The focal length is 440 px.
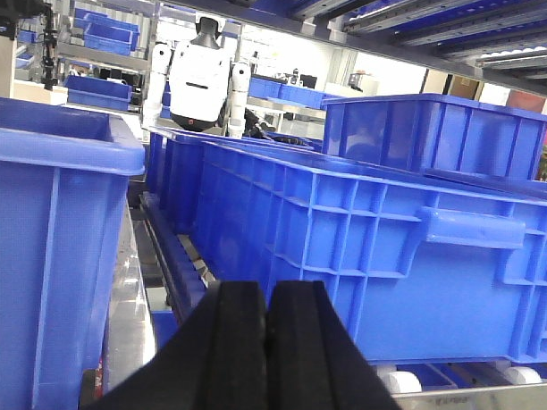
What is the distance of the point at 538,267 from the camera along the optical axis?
42.8cm

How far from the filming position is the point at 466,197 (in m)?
0.385

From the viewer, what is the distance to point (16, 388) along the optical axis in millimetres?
260

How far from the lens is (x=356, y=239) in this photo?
1.203 feet

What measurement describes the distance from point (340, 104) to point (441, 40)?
0.275 meters

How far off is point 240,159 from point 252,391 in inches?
16.73

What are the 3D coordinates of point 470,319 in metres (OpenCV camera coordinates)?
(0.188, 0.109, 0.434)

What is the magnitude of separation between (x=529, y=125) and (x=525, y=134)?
0.067 ft

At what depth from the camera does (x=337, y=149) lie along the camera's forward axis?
109.1 centimetres

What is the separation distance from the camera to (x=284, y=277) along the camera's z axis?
1.214ft

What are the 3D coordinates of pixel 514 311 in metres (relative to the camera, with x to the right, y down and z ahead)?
(0.243, 0.107, 0.460)

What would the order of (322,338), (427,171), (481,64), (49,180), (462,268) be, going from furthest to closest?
(481,64) > (427,171) > (462,268) > (49,180) > (322,338)

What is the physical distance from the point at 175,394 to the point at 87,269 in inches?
8.31

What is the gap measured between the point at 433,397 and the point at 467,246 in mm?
138

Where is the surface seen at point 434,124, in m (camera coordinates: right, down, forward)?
(0.305, -0.153, 0.836)

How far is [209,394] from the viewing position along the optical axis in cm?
7.4

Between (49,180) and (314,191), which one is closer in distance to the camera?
(49,180)

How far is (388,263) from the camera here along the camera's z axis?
1.259ft

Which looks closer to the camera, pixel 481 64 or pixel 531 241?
pixel 531 241

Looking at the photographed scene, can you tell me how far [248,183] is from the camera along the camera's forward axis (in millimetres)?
463

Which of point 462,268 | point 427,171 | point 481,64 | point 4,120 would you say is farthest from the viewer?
point 481,64

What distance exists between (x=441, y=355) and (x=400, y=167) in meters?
0.511
